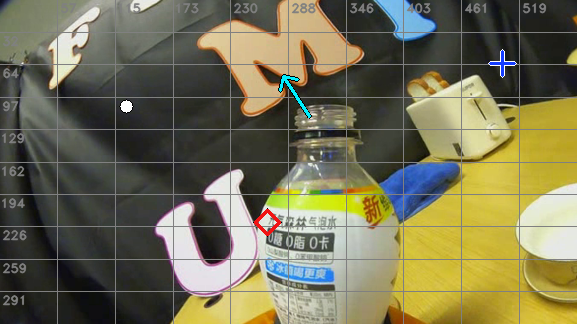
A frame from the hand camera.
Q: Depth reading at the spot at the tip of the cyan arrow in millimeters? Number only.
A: 657
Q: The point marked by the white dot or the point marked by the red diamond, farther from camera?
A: point marked by the white dot
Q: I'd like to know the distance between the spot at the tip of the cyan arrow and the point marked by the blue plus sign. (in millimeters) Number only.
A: 615
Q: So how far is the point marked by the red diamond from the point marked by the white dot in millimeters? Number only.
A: 728
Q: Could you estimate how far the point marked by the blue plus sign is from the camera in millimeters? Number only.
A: 554
